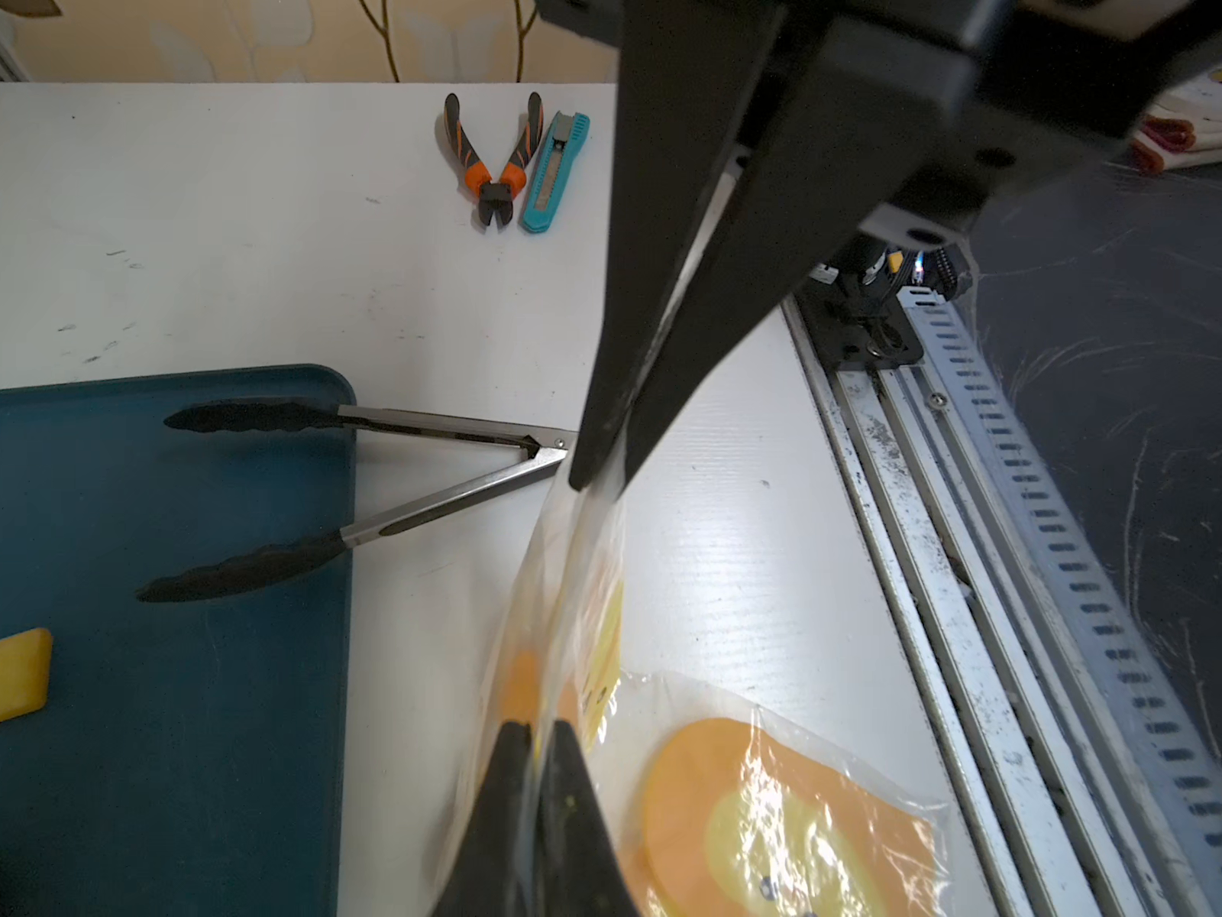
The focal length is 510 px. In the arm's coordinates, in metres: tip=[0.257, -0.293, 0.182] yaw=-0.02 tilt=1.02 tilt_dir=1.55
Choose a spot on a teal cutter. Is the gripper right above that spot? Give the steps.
Teal cutter: pixel (551, 171)
Going straight down, the gripper lands at: (537, 770)
Offset right in the picture ≈ 0.013 m
Offset up in the picture ≈ 0.403 m
Picture right, in the arm's axes = (cos(yaw), sin(yaw)) = (cos(-0.02), sin(-0.02)) = (1.000, -0.020)
Picture up, in the arm's axes = (-sin(yaw), cos(yaw)) = (0.020, 1.000)
Move = offset right × picture right + offset up × picture up = 0.013 × (1.000, -0.020) + 0.403 × (0.020, 1.000) = (0.021, 0.403) m
Target = tip + move = (0.257, -0.293) + (0.021, 0.403) = (0.278, 0.110) m
Distance to move = √(0.021² + 0.403²) = 0.404 m
Lined up (within 0.02 m)? 0.404 ≥ 0.02, so no
